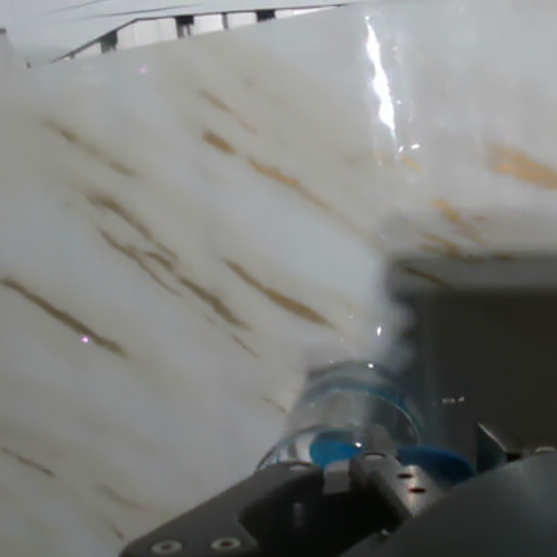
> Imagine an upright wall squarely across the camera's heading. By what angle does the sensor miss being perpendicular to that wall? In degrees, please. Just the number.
13
